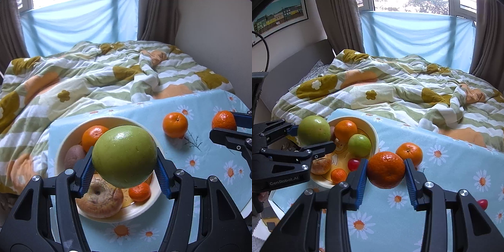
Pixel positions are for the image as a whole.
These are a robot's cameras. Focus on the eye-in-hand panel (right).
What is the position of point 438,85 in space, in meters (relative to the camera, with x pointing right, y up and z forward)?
(0.427, 0.296, 0.744)

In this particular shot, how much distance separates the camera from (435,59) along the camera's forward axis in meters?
1.120

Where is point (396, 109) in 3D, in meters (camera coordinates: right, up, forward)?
(0.099, 0.085, 0.611)

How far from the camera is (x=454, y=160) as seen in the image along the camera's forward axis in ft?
0.771

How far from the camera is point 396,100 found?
674mm

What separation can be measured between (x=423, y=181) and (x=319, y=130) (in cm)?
13.9

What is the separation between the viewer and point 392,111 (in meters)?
0.592

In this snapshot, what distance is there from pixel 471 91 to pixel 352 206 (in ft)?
3.038

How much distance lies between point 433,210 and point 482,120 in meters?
0.732

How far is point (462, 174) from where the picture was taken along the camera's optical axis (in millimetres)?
209

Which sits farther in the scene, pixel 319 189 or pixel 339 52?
pixel 339 52

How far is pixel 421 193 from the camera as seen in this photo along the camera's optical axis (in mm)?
68

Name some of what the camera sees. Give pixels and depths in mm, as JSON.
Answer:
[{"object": "orange", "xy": [385, 169], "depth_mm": 99}, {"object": "flowered quilt", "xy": [404, 91], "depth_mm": 674}, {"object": "small mandarin", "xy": [338, 176], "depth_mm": 222}, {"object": "light blue daisy cloth", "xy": [452, 170], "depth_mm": 221}, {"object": "bowl", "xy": [373, 130], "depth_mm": 285}, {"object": "red fruit", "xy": [353, 164], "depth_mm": 238}]

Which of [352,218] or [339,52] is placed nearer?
[352,218]

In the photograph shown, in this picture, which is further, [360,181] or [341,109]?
[341,109]

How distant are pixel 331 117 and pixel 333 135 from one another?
0.123 metres

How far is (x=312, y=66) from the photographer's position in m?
1.082

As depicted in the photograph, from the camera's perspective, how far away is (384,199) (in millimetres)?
211
